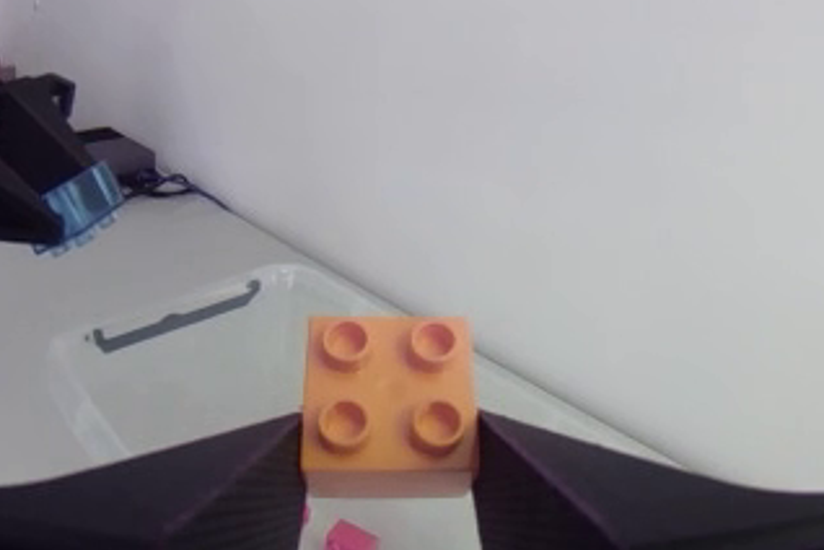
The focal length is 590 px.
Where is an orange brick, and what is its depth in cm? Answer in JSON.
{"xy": [389, 416], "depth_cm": 10.2}
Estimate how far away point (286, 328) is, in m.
0.402
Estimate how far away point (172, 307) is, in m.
0.343
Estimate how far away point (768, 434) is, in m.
0.464
